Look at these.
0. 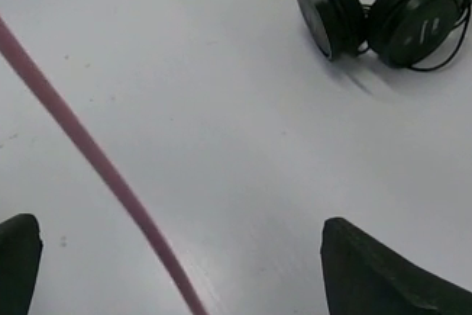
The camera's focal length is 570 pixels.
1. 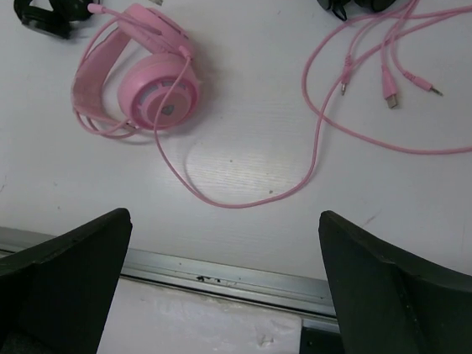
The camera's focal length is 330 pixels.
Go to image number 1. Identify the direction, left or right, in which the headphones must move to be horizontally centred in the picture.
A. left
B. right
B
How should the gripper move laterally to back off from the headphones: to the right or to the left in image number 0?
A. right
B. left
B
